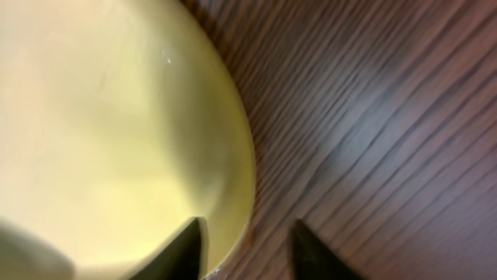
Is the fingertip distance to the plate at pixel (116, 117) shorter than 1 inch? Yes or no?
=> No.
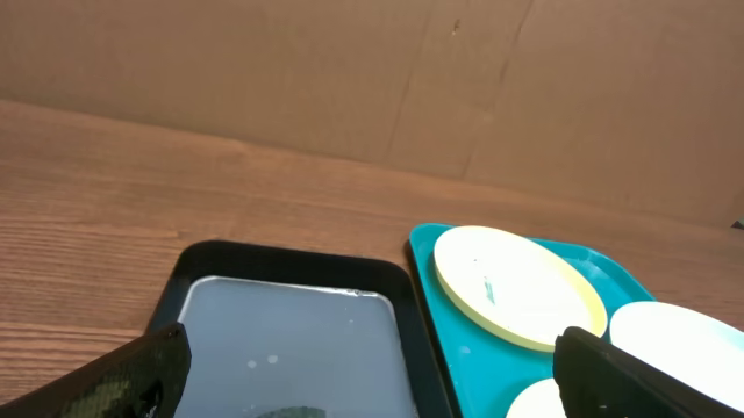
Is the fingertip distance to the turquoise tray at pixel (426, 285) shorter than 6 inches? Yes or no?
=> No.
